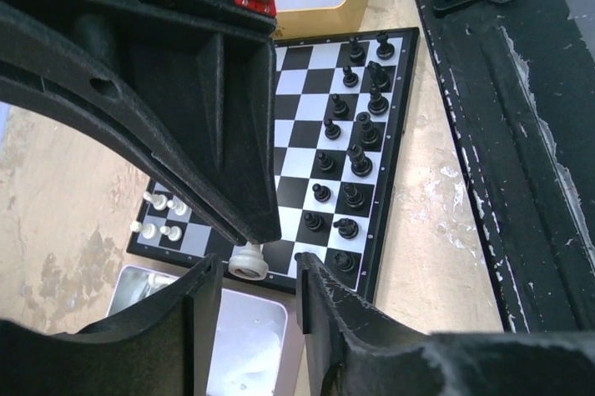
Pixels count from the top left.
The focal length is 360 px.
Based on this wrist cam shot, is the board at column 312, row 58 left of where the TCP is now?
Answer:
No.
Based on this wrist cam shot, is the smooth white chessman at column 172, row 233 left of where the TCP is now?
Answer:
Yes.
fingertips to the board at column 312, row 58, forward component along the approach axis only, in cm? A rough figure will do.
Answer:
Roughly 30 centimetres.
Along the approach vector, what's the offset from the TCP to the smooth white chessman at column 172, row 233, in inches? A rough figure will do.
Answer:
Close to 6 inches.
